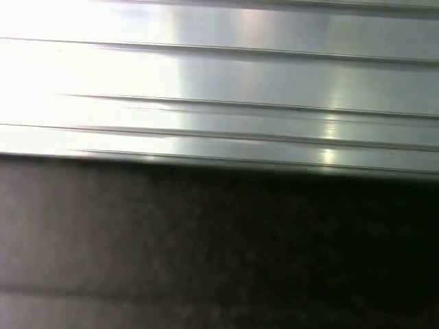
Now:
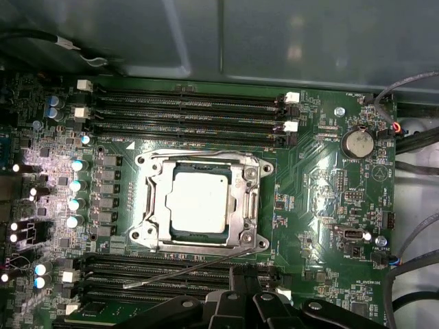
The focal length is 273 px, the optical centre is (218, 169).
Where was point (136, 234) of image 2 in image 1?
out of view
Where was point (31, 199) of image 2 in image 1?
out of view
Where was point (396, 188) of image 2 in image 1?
out of view
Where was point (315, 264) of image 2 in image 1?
out of view
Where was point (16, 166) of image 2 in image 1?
out of view
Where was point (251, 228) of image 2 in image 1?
out of view
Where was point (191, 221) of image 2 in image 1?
out of view
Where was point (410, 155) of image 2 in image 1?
out of view
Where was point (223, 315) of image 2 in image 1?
on the gripper
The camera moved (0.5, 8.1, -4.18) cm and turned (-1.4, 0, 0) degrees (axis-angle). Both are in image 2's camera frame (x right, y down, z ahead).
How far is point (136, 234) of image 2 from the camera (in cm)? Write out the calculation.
Match in image 1: out of view, so can't triangulate
Depth ≈ 20.2 cm
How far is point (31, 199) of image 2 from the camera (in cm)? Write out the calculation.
Match in image 1: out of view, so can't triangulate
Depth ≈ 20.0 cm
